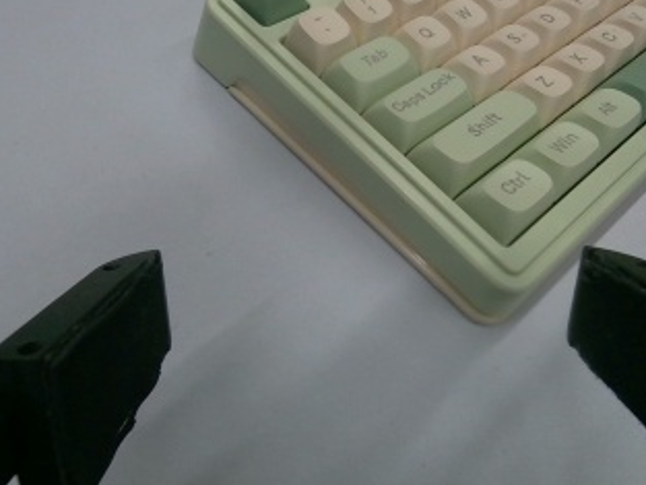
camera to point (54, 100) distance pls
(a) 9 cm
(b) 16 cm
b
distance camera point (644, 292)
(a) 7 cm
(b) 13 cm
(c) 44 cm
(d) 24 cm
a
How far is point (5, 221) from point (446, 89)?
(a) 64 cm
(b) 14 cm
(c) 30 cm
b
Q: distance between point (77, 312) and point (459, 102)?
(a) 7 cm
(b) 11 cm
b
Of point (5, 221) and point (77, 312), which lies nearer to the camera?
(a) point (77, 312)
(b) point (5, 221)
a
